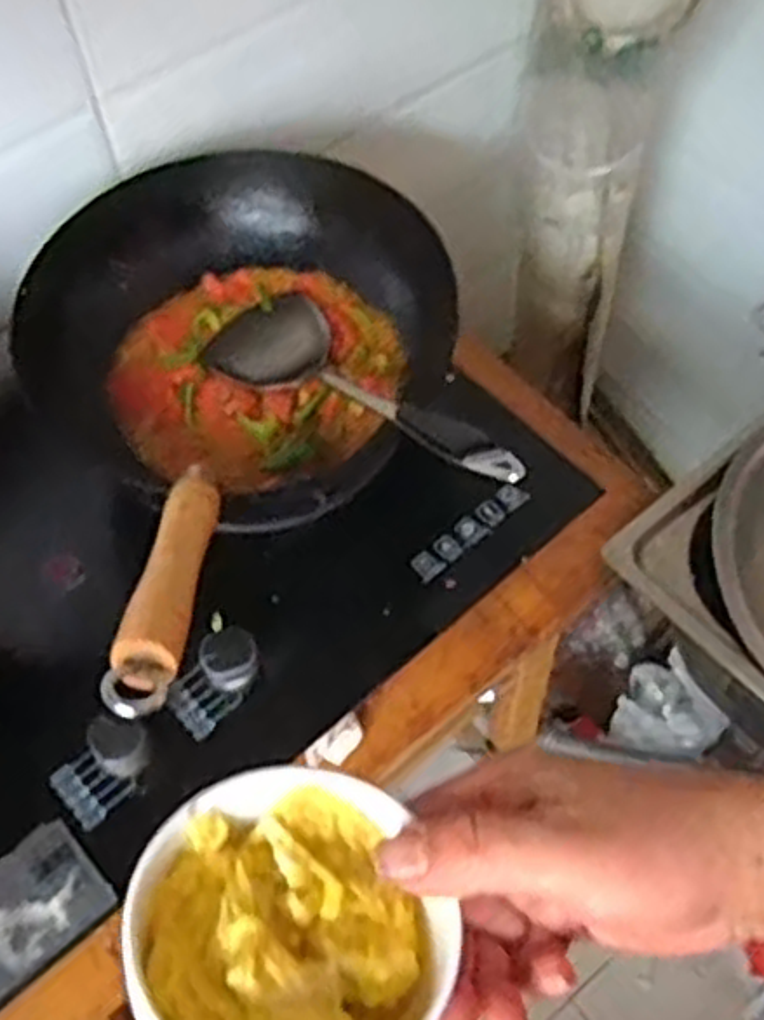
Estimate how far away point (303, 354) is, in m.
0.73
